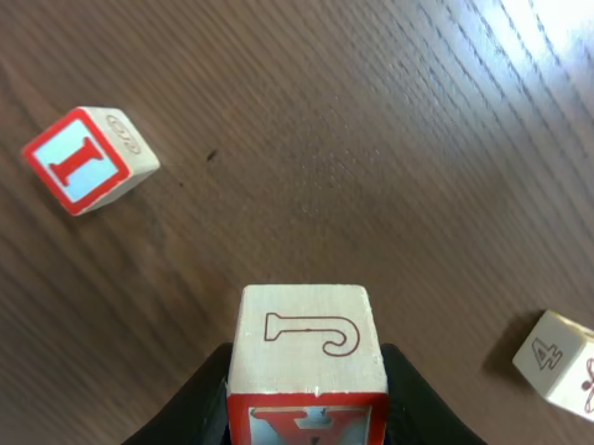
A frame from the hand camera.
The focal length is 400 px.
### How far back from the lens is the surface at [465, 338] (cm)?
It's roughly 19.0 centimeters from the lens.

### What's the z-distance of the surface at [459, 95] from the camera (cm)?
Somewhere near 16.5 centimeters.

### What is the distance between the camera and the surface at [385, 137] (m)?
That's 0.169 meters.

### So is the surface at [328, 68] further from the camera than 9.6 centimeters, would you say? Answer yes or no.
Yes

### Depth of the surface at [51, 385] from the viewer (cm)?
The camera is 20.4 centimeters from the surface at [51, 385].

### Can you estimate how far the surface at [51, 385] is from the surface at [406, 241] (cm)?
Around 19.0 centimeters, point to point.

